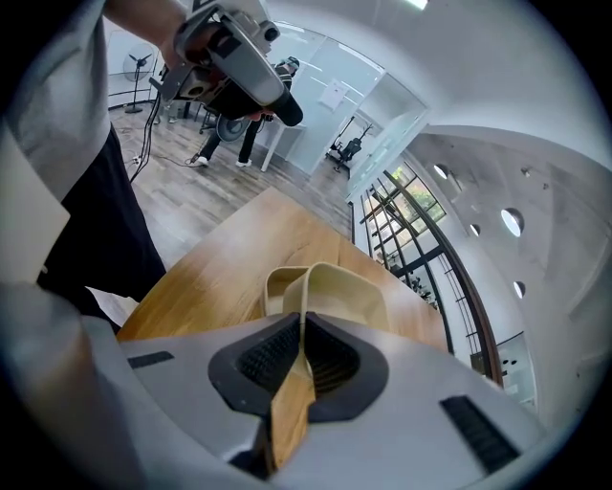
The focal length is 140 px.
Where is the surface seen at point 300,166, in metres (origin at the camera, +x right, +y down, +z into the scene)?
(-0.107, -1.534, 2.648)

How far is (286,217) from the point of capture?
363 mm

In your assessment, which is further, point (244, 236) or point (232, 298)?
point (244, 236)

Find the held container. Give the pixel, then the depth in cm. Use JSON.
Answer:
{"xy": [339, 292], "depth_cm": 16.9}

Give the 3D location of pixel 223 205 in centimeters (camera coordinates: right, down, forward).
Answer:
(-77.6, -36.1, 122.4)

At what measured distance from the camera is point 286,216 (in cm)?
36.4

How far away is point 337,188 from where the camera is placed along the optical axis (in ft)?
10.110

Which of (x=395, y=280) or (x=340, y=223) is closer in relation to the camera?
(x=395, y=280)

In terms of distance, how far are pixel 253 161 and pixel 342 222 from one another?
5.494ft

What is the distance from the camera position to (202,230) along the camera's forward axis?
98.5 cm

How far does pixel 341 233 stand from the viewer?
79.28 inches

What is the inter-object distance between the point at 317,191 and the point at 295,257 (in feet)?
7.681

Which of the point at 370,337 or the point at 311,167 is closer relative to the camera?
the point at 370,337

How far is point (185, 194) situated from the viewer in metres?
1.052

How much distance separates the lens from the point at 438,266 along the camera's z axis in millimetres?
4359

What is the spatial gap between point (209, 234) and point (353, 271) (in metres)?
0.344

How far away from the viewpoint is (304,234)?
1.180ft

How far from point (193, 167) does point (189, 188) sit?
37.9 cm
